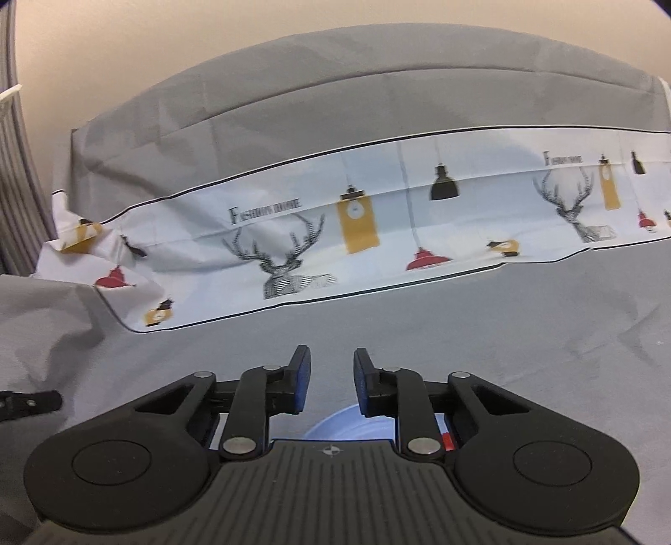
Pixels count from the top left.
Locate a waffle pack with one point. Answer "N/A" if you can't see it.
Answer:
N/A
Locate the deer-print strip and estimate the distance from the camera (centimetres). Answer "N/A" if you can't see it.
Answer:
336,227, 56.3 centimetres
Give the 3D distance separating the spot at 298,74 and the blue plate @ 352,424. Report lengths in centimetres. Answer "N/A" if you can't see it.
Answer:
54.2 centimetres
